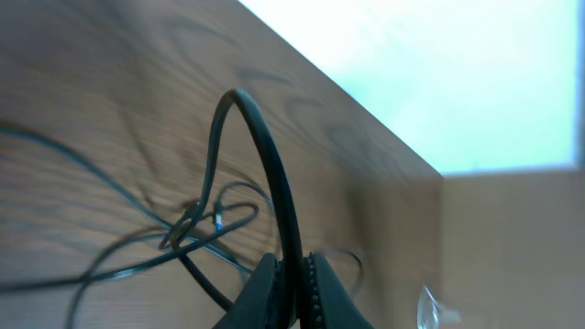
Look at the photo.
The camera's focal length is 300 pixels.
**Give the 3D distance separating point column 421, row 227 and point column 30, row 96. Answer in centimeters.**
89.5 cm

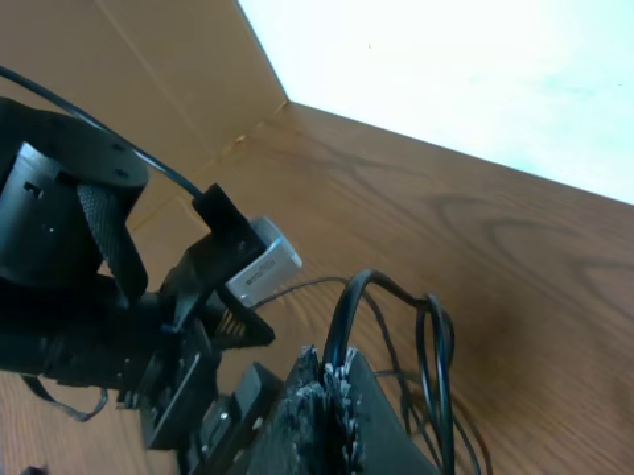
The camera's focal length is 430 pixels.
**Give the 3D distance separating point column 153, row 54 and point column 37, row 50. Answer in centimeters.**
18.4 cm

